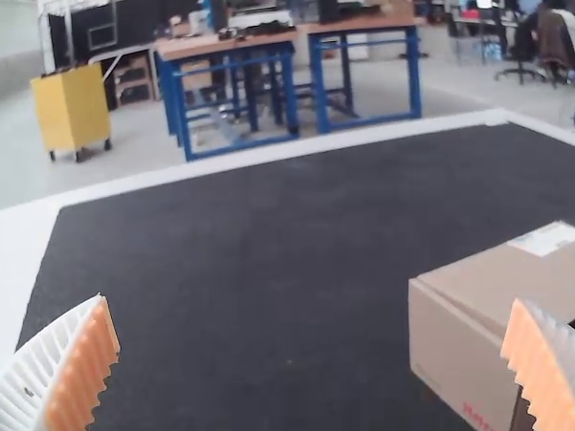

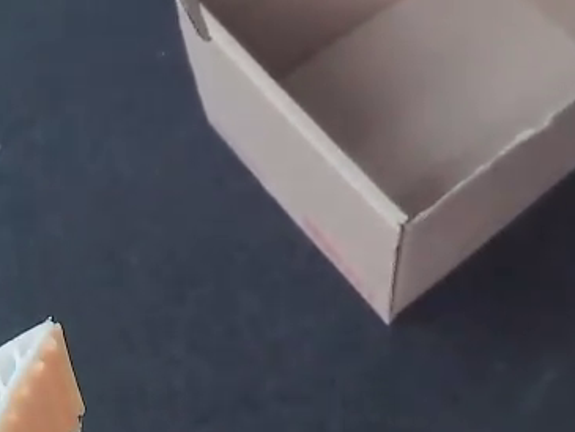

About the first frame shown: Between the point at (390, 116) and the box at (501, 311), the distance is 3.3 m.
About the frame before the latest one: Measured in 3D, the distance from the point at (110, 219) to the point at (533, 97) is 4.5 m.
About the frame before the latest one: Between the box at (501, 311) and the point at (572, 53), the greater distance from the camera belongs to the point at (572, 53).
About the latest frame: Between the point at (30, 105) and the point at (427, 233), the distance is 0.2 m.
